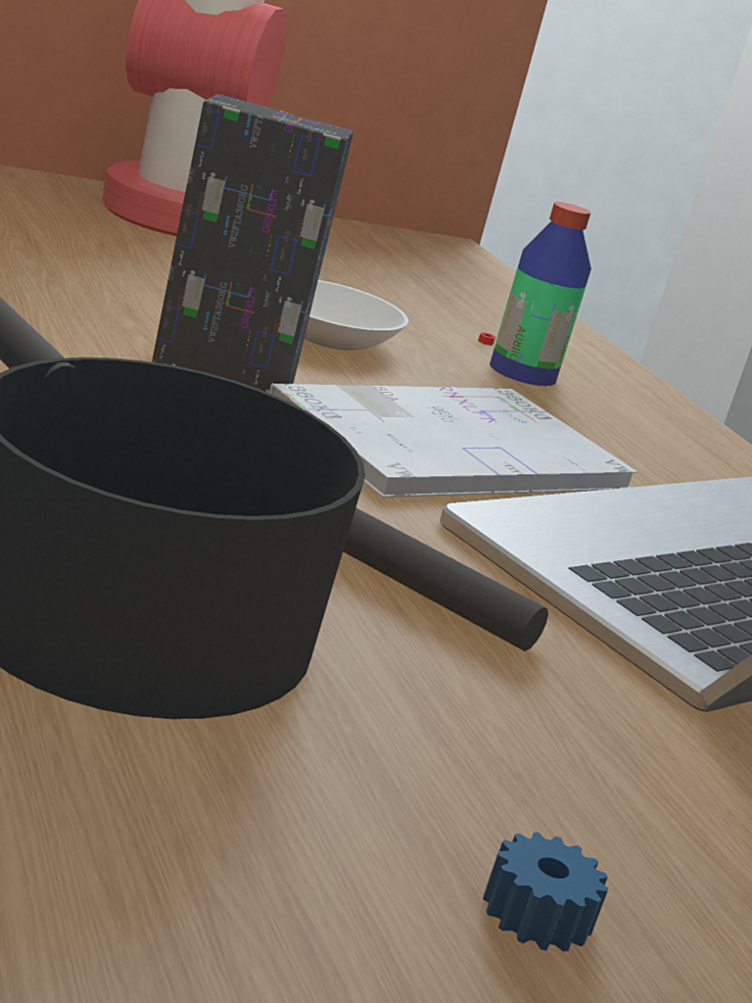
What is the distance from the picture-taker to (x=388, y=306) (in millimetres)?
1192

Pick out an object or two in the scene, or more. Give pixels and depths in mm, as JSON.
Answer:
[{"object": "book", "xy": [458, 441], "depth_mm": 982}, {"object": "box", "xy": [251, 242], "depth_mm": 973}]

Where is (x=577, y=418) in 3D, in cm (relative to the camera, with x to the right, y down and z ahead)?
(15.2, -6.3, 113.5)

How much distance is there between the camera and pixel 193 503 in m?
0.755

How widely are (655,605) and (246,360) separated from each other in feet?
1.107

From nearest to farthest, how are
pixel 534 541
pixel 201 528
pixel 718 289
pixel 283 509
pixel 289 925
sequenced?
pixel 289 925, pixel 201 528, pixel 283 509, pixel 534 541, pixel 718 289

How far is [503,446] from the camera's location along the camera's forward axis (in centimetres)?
99.5

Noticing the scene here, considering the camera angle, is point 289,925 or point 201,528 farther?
point 201,528

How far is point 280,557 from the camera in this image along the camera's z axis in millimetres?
608

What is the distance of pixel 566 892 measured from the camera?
54.3 cm

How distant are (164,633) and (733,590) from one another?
0.395 m

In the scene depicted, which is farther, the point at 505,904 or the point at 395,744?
the point at 395,744

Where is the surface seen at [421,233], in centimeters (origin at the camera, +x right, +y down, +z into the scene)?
(4.8, -28.5, 159.5)

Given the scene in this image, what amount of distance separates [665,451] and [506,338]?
160 millimetres

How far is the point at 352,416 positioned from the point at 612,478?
18.1 cm

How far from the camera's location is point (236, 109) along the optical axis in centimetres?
94.4

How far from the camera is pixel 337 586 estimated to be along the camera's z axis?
77.3 centimetres

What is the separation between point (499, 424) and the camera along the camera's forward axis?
103.4 centimetres
